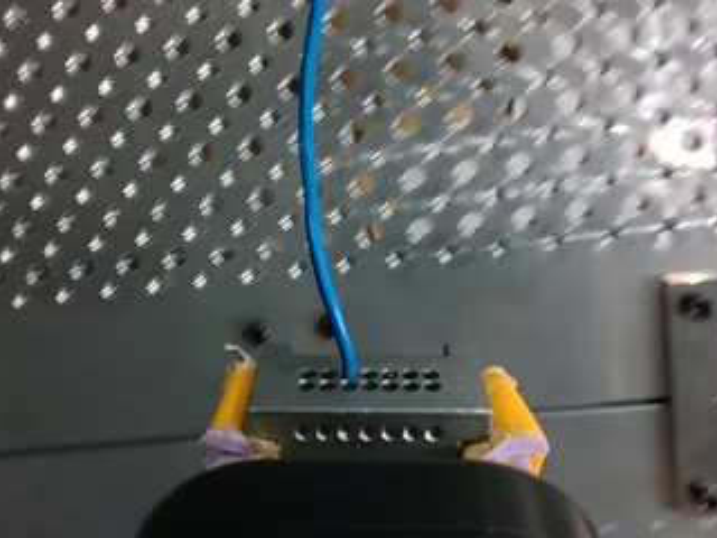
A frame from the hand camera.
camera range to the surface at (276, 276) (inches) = 10.7
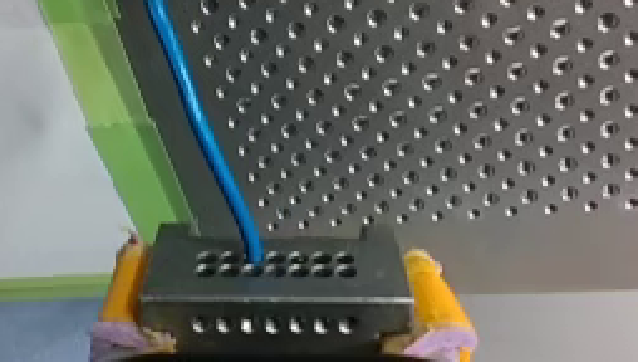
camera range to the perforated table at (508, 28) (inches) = 14.1
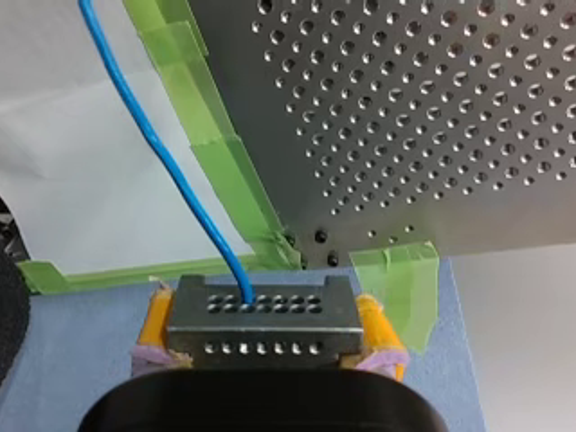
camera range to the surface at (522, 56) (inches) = 13.0
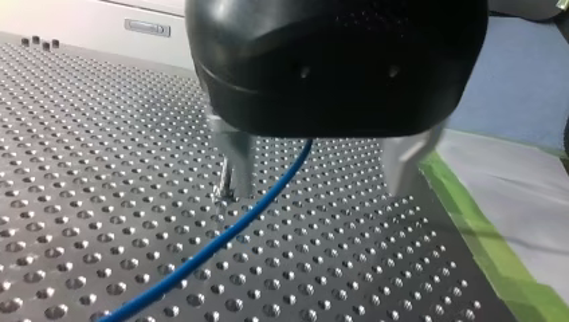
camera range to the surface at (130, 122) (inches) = 16.2
